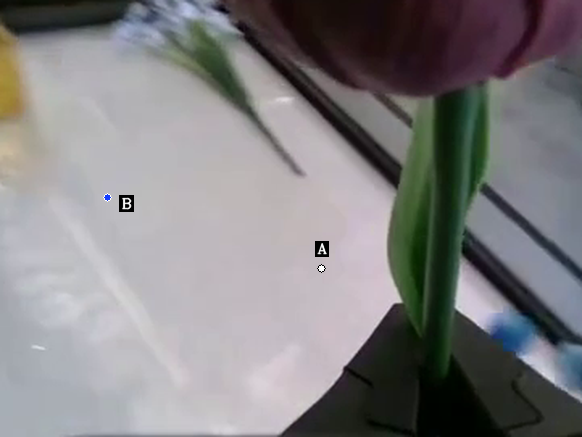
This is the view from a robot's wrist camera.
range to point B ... 525 mm
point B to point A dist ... 212 mm
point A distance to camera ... 518 mm
